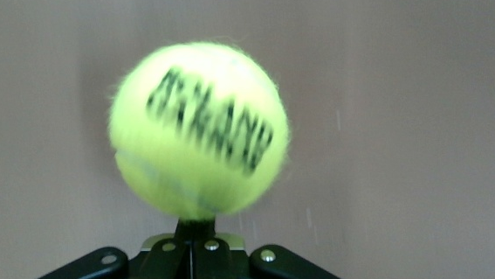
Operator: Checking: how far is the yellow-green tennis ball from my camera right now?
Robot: 4.7 inches
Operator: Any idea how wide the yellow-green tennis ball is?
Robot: 2.6 inches
